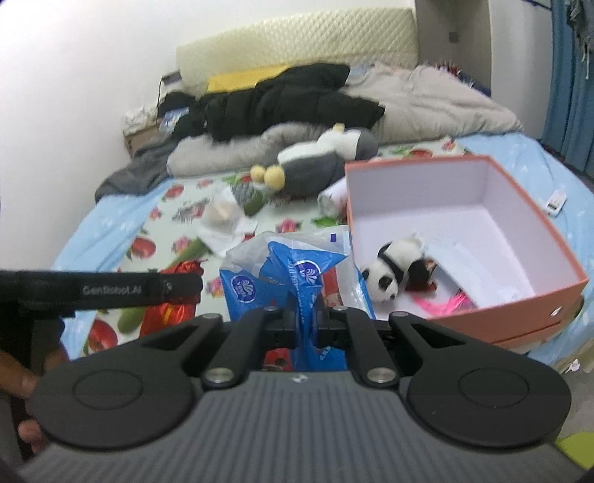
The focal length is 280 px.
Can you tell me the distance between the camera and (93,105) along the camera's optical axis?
1314 millimetres

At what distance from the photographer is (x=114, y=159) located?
1.587 m

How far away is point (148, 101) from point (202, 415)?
94.08 inches

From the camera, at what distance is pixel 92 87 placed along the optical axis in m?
1.264

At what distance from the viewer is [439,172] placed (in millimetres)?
492

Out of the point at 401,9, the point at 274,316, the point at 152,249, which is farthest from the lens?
the point at 401,9

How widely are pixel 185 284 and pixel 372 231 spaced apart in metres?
0.407

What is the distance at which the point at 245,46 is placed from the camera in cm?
167.7

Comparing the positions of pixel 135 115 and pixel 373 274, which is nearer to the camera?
pixel 373 274

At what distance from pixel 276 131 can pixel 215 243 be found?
0.417 metres

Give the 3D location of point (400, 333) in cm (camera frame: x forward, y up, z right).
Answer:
(7.7, -3.2, 3.0)

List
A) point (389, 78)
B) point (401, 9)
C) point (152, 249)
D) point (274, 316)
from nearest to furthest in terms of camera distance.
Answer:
point (274, 316) → point (152, 249) → point (389, 78) → point (401, 9)

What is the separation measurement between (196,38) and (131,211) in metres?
1.717

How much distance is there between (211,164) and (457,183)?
0.715m

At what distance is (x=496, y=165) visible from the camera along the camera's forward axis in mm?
429

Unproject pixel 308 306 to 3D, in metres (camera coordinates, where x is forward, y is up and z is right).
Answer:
(0.123, -0.035, 0.003)

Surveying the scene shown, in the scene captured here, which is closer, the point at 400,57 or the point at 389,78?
the point at 389,78

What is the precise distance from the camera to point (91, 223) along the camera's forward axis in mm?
785

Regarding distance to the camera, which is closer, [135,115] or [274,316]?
[274,316]

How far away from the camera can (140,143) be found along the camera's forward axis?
1.734m

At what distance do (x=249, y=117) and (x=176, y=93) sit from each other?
1.389 meters

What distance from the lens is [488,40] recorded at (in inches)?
49.19

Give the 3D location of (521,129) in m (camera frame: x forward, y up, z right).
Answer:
(0.799, 0.406, 0.891)
